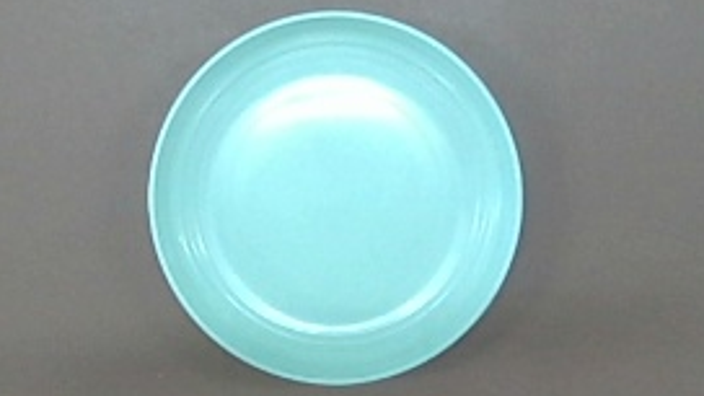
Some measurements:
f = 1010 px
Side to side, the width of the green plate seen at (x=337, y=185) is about 20 cm.
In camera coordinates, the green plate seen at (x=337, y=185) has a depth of 55 cm.
